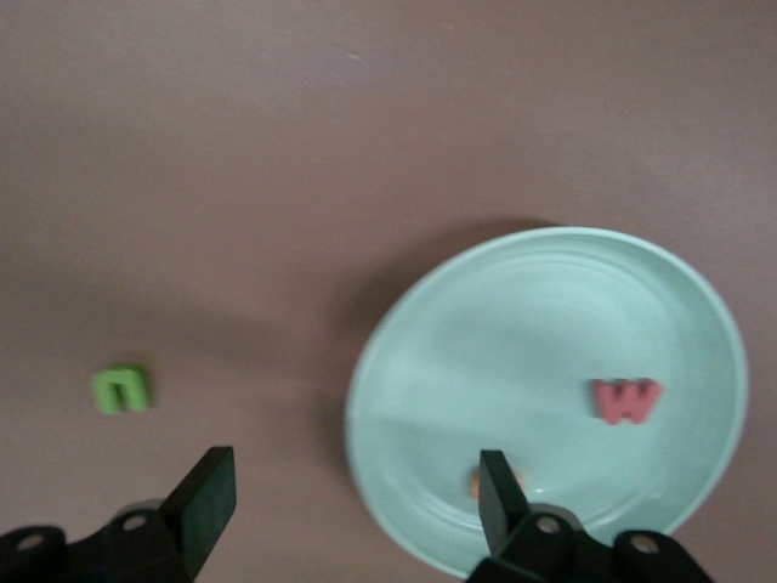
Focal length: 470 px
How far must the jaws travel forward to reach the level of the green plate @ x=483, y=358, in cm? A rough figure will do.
Approximately 8 centimetres

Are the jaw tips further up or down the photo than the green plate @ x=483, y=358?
Down

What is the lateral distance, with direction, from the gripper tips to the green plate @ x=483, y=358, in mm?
59 millimetres to the right

